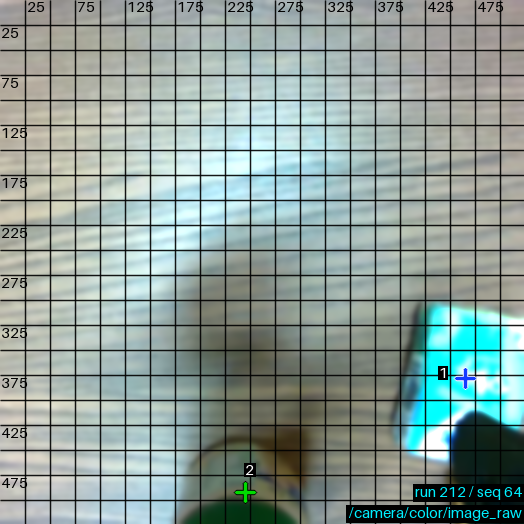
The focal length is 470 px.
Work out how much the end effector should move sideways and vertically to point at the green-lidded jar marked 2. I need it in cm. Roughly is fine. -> 1 right, 10 down
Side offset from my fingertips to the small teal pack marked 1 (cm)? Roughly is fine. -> 11 right
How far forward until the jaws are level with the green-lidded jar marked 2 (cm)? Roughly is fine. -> 6
